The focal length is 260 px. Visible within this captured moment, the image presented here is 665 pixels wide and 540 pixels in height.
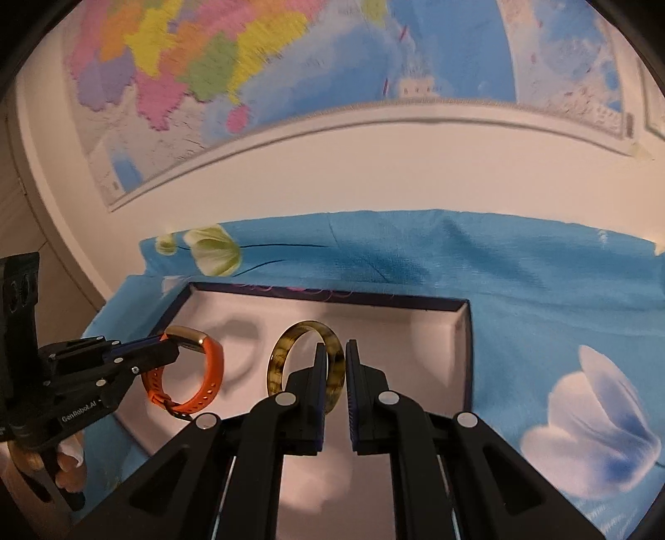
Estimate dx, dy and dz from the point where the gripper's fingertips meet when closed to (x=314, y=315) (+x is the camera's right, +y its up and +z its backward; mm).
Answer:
(-18, 12, -92)

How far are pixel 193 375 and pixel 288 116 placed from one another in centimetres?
27.0

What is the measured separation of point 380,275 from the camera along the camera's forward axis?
0.271 metres

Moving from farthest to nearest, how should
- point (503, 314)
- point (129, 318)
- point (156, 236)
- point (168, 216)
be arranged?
point (156, 236) > point (168, 216) > point (129, 318) > point (503, 314)

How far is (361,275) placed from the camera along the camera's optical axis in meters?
0.278

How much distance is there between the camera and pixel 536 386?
0.419 ft

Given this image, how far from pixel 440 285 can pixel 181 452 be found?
0.835 ft

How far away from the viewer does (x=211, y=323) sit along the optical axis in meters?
0.254

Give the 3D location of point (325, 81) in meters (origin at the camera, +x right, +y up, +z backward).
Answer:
(-0.008, 0.184, -0.173)

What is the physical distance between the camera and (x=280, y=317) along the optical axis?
0.232m

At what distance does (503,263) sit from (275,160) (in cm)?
26.0

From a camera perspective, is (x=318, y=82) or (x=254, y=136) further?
(x=254, y=136)

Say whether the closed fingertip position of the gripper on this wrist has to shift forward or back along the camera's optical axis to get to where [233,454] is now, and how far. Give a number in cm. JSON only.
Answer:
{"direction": "back", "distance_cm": 6.4}

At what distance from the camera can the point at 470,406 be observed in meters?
0.116

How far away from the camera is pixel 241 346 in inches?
8.72

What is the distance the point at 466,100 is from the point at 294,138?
0.169 m

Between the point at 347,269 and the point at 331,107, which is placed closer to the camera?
the point at 331,107

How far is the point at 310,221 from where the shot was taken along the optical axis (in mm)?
278

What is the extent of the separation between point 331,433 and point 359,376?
3.41 inches

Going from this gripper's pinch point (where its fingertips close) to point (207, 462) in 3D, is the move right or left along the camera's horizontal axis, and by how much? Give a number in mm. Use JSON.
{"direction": "left", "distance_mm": 35}

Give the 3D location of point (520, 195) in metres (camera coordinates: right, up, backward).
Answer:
(0.181, 0.089, -0.186)

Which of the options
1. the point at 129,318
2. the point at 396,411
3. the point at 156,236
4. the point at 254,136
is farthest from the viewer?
the point at 156,236

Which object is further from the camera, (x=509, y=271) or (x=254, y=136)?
(x=254, y=136)

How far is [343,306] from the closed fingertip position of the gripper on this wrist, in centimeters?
8.3

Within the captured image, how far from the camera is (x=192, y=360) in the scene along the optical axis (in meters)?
0.222

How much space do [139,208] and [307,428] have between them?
0.540 metres

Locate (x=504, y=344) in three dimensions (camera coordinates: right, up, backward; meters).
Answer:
(0.129, -0.043, -0.158)
